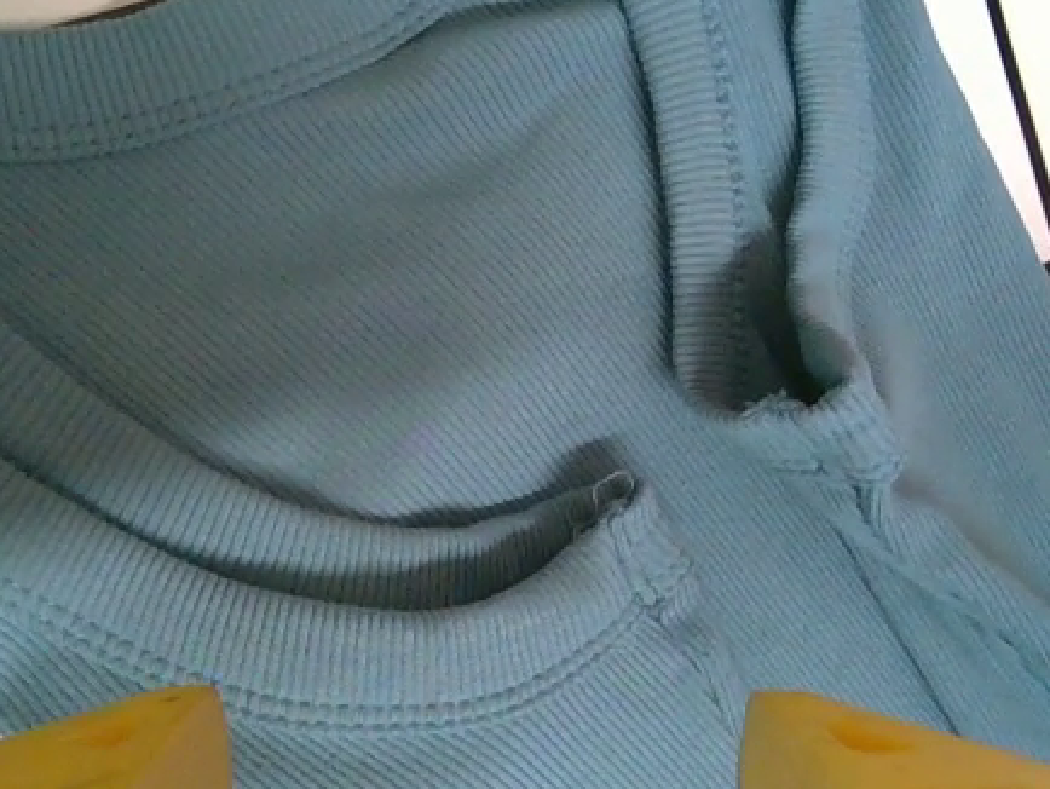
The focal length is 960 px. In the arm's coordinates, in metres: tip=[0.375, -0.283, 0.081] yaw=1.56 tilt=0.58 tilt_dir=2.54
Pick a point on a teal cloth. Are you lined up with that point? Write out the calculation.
Teal cloth: pixel (492, 340)
Going straight down, the gripper lands at: (339, 602)
Error right in the image ≈ 0.028 m
Error up in the image ≈ 0.043 m
Image right, in the arm's axes = (cos(yaw), sin(yaw)) = (cos(1.56), sin(1.56)) = (0.011, 1.000)
Image up, in the arm's axes = (-sin(yaw), cos(yaw)) = (-1.000, 0.011)
Move = error right · image right + error up · image up = 0.028 · (0.011, 1.000) + 0.043 · (-1.000, 0.011) = (-0.043, 0.028) m
Target = tip + move = (0.375, -0.283) + (-0.043, 0.028) = (0.332, -0.255) m
Distance to move = √((-0.043)² + 0.028²) = 0.051 m
Lined up (within 0.02 m)? 0.051 ≥ 0.02, so no
